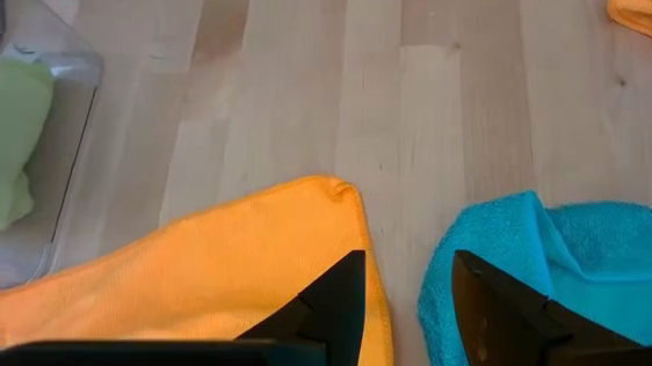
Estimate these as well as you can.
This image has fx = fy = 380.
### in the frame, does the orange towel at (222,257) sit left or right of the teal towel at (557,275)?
left

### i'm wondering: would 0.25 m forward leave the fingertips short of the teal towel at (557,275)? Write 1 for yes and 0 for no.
0

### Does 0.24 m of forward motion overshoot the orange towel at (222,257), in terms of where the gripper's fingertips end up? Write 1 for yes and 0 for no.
1

